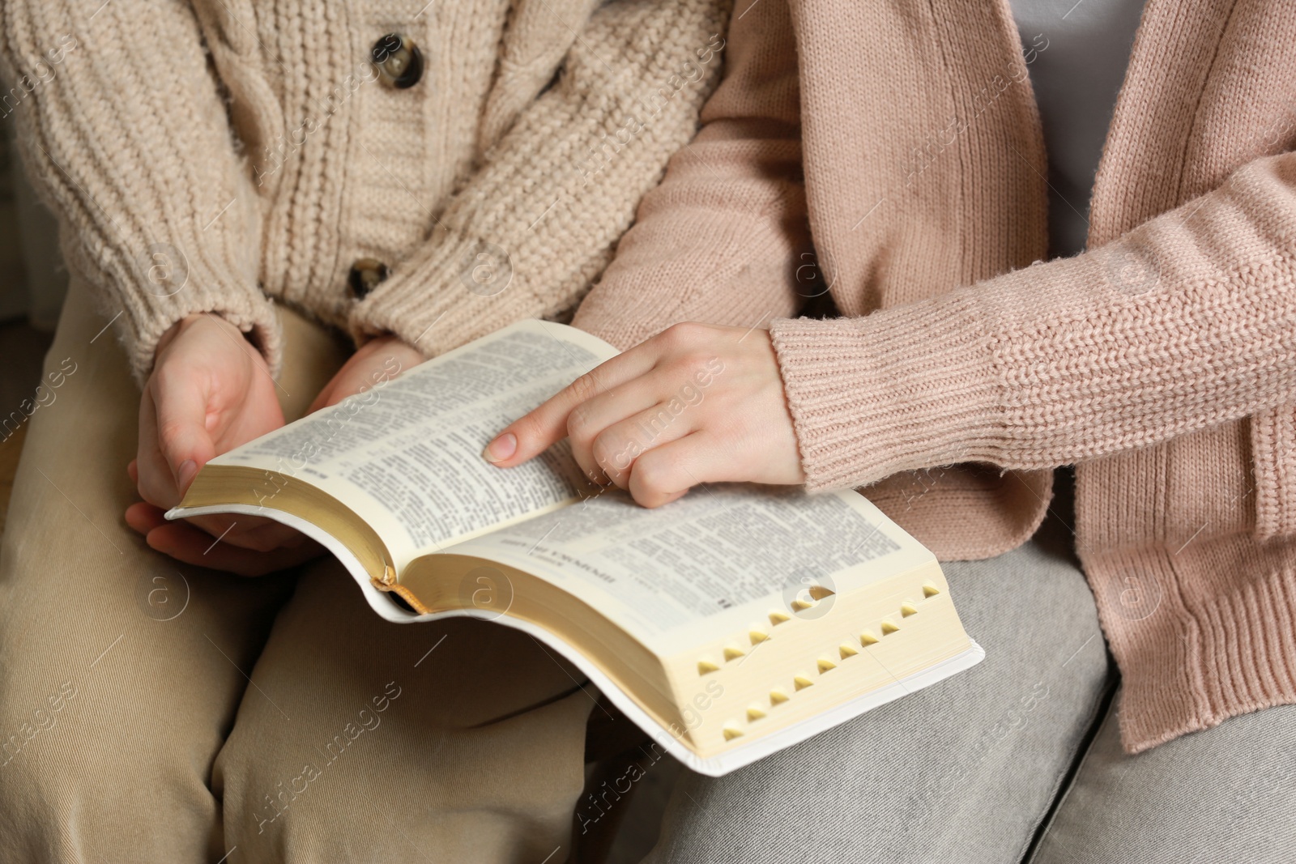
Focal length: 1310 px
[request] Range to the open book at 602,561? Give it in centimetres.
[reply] 42.7 centimeters.
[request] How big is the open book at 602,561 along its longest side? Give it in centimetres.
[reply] 26.0 centimeters.
